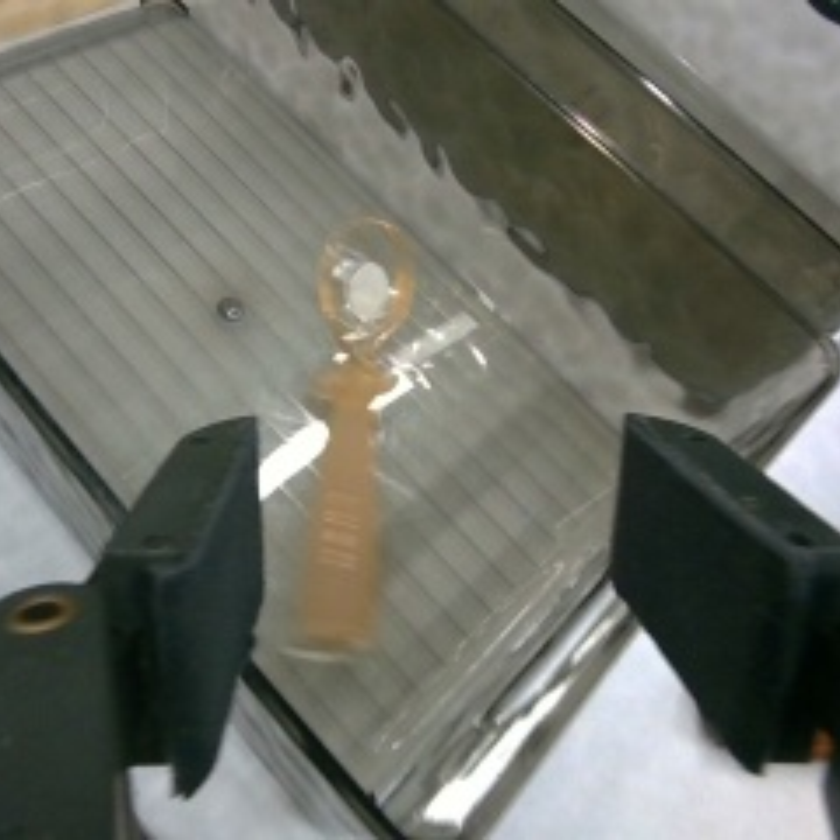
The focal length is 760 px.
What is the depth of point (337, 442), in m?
0.221
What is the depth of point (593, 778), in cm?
19.9
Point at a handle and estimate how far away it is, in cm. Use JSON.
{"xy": [337, 589], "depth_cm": 19.5}
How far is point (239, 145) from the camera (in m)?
0.267
